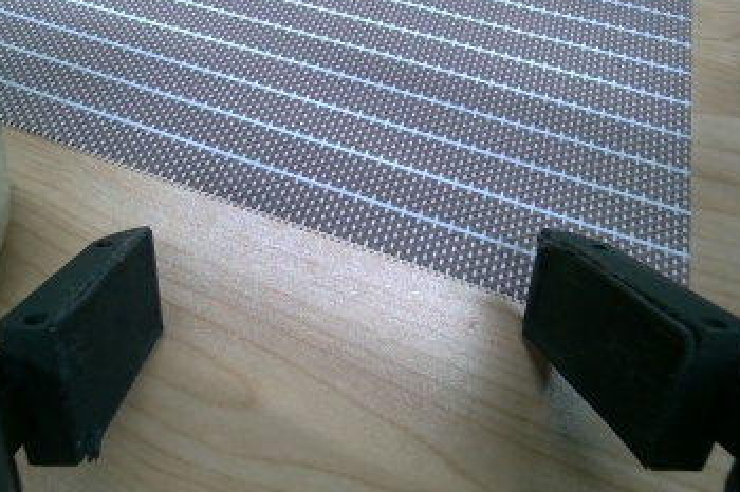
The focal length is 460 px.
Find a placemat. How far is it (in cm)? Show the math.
Pixel: (434, 119)
Opposite edges: (64, 141), (688, 141)
Span in pixels = 688 - 64 = 624 px
Physical span ≈ 16.9 cm
Depth = focal length * physical span / span in pixels = 460 * 16.9 / 624 = 12.5 cm
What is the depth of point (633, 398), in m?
0.066
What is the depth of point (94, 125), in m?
0.126
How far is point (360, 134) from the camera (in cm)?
12.5
